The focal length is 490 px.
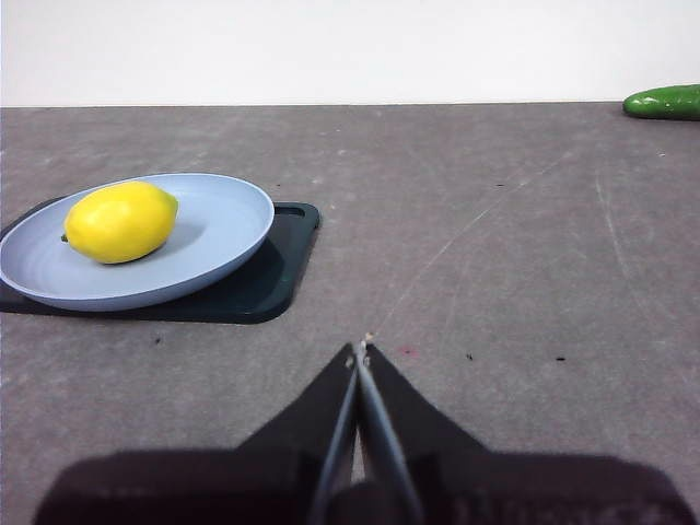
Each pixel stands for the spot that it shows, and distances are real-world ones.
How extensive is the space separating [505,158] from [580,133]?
132 millimetres

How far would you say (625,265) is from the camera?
376mm

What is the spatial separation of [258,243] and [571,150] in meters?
0.402

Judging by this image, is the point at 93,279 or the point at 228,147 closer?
the point at 93,279

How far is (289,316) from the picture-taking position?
0.338 metres

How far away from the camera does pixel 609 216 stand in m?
0.441

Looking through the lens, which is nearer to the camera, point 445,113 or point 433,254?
point 433,254

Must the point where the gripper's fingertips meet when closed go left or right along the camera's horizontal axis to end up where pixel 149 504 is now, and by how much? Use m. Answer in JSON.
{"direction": "left", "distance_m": 0.023}

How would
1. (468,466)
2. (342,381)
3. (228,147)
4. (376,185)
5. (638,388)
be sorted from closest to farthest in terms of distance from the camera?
(468,466) < (342,381) < (638,388) < (376,185) < (228,147)

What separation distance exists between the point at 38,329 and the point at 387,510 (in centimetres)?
32.9

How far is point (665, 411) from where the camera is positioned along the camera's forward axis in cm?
26.3

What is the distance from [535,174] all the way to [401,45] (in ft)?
1.037

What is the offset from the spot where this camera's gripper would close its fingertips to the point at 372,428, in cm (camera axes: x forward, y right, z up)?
(-2.0, 0.2, -0.5)

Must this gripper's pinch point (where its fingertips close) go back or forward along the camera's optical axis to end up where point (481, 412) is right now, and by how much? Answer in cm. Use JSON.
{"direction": "forward", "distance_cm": 14.3}

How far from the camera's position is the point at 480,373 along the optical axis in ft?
0.947

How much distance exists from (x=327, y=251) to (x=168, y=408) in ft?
0.586

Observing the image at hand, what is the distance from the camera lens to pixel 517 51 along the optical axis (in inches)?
27.58

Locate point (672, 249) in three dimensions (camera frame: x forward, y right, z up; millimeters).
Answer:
(391, 247, 9)

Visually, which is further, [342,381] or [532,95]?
[532,95]

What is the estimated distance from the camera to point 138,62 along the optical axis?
75.4cm

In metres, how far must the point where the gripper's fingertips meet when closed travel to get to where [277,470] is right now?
0.069

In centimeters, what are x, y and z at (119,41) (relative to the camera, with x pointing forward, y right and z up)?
(73.9, -35.6, 32.8)

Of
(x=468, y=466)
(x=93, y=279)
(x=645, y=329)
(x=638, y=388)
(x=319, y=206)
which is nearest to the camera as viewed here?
(x=468, y=466)

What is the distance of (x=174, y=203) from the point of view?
38.6 cm

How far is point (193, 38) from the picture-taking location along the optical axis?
73.0cm

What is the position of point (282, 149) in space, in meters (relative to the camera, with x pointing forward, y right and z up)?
(0.608, -0.094, 0.138)

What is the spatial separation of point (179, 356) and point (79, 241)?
118 mm
